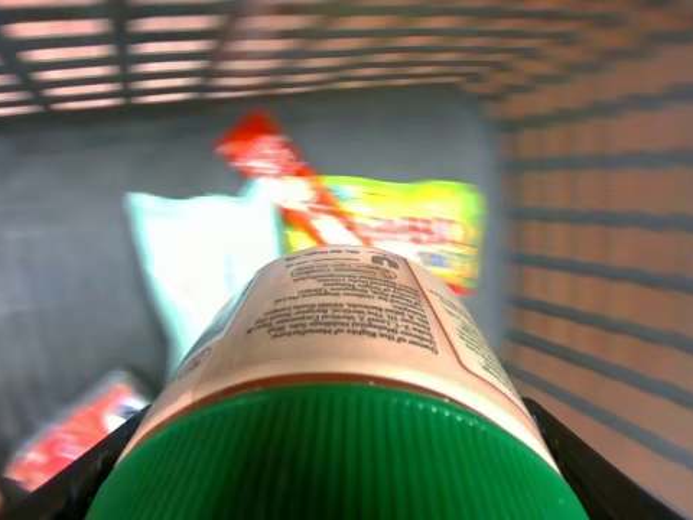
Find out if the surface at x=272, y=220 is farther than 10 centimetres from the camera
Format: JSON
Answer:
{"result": true}
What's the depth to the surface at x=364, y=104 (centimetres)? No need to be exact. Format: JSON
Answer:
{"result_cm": 31}
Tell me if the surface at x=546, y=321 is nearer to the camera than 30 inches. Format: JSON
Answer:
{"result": true}
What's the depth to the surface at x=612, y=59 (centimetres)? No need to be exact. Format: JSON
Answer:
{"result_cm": 26}
